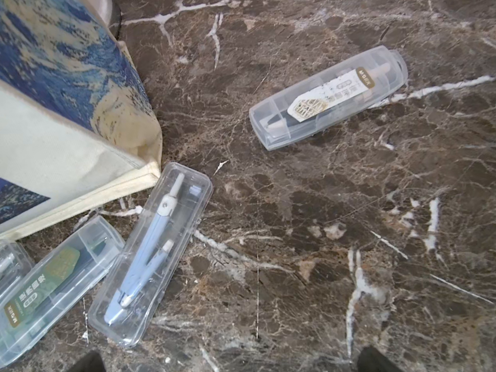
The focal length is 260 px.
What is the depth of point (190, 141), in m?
0.248
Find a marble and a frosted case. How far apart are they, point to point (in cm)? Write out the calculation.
Marble: pixel (409, 234), depth ≈ 19.5 cm
Frosted case: pixel (73, 268), depth ≈ 21.3 cm
Offset in the image plane ≈ 26.5 cm
Depth offset = 21.3 − 19.5 = 1.8 cm
Distance = √(offset in the image plane² + depth offset²) = √(26.5² + 1.8²) = 26.6 cm
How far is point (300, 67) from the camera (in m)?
0.251
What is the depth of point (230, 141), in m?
0.241
